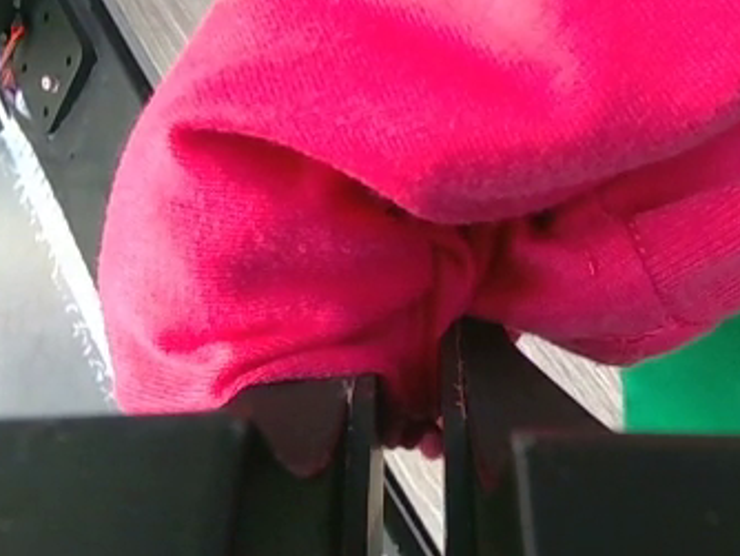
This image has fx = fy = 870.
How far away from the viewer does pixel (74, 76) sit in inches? 19.5 in
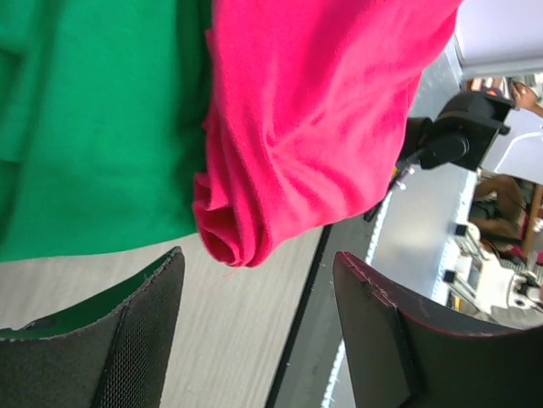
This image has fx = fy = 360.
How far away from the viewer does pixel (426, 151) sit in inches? 16.7 in
